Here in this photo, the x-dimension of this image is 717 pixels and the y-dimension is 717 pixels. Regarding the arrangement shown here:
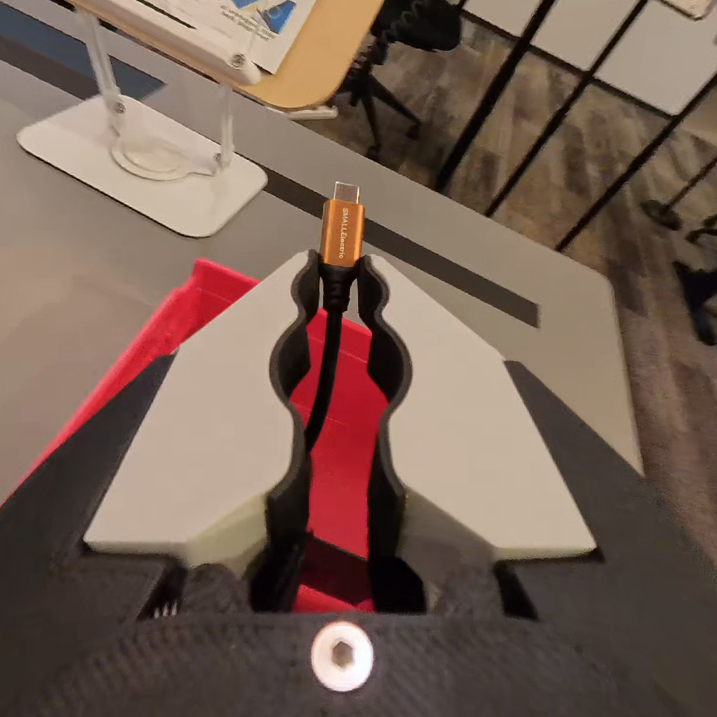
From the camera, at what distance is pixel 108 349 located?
397 millimetres

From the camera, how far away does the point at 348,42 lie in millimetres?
409

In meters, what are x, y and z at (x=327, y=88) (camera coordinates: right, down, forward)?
(-0.028, -0.233, 0.412)

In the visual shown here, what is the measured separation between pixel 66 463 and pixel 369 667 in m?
0.050

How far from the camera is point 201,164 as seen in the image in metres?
0.560

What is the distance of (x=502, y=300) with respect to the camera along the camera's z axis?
631mm

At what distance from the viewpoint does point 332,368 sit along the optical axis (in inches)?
5.47

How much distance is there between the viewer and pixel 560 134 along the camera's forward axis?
10.159 ft

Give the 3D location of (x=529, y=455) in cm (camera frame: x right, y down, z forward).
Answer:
(2.5, 1.4, 7.9)

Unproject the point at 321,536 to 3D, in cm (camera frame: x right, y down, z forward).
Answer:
(-2.8, 12.6, 37.7)

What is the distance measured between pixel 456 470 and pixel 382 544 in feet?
0.061

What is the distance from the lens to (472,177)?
7.611 ft

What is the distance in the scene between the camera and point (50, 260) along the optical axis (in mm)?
423

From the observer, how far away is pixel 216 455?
0.249ft
